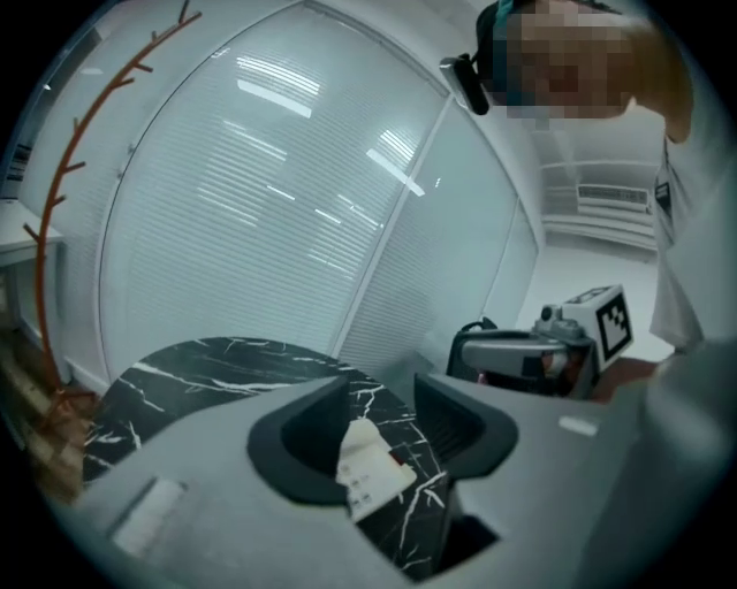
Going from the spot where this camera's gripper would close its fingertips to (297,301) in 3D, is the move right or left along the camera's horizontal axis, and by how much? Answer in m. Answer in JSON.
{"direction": "left", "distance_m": 0.278}

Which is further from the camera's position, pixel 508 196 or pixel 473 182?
pixel 508 196

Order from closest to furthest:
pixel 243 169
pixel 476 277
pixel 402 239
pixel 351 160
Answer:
pixel 243 169, pixel 351 160, pixel 402 239, pixel 476 277

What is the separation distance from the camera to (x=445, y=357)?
3.842 feet

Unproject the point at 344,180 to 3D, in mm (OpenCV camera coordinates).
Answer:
(-95, -417, 566)

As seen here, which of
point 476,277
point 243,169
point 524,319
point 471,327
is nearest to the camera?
point 243,169

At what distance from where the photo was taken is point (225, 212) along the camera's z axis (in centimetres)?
41.7

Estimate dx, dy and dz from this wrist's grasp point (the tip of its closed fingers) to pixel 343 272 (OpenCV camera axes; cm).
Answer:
(-11.3, -13.8, 55.6)

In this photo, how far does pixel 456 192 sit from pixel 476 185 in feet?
0.821

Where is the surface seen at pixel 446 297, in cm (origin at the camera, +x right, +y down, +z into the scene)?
(45.8, 2.2, 100.8)

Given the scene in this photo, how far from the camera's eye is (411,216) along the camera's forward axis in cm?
73.2

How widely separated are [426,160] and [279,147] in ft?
2.108

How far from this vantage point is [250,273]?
1.669 ft

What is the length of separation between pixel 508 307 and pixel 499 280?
61.5 cm

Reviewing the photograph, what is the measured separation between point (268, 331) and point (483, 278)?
4.673 feet

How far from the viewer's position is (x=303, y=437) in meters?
0.064

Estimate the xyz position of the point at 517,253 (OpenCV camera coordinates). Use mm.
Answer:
(1568, -431, 1512)

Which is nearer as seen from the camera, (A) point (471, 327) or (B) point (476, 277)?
(A) point (471, 327)

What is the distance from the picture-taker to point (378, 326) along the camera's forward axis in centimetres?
79.1

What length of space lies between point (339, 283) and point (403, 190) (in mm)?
484

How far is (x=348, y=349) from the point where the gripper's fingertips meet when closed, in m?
0.667

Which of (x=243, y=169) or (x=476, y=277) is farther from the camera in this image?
(x=476, y=277)

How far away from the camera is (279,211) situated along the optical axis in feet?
1.636

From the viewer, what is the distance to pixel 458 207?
34.53 inches

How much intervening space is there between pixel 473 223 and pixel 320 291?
1.023 m

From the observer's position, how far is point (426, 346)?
1.023 meters

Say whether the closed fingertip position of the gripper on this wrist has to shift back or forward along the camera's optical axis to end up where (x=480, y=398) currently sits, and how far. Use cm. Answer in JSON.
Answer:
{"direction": "back", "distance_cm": 4.9}
